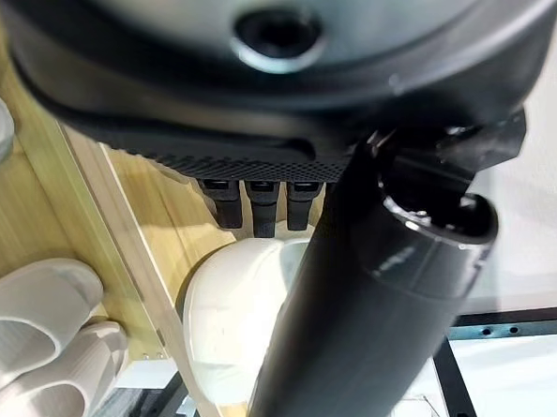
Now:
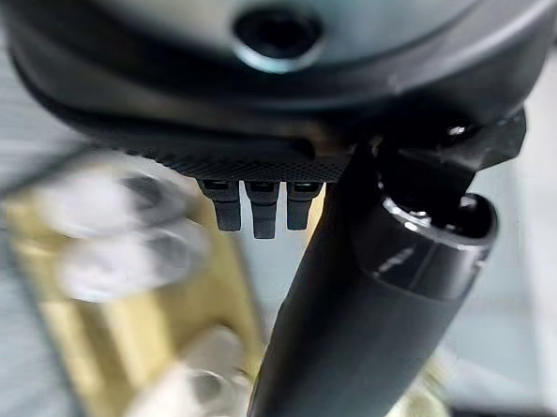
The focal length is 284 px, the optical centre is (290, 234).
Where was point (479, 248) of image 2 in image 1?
on the gripper
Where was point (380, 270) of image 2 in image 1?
on the gripper
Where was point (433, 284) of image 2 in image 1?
on the gripper
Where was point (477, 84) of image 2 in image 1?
on the gripper
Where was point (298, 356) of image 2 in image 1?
on the gripper
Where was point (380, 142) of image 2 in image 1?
on the gripper
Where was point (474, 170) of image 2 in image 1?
on the gripper
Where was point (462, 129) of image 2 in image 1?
on the gripper
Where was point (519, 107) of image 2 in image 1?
on the gripper
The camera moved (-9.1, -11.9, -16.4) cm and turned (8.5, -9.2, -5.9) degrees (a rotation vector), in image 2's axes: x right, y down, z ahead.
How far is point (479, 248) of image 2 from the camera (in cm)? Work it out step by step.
In image 1: it moves with the camera, so can't triangulate
Depth by eye ≈ 4.8 cm
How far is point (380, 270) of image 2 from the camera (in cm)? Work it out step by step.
In image 1: it moves with the camera, so can't triangulate
Depth by eye ≈ 4.8 cm
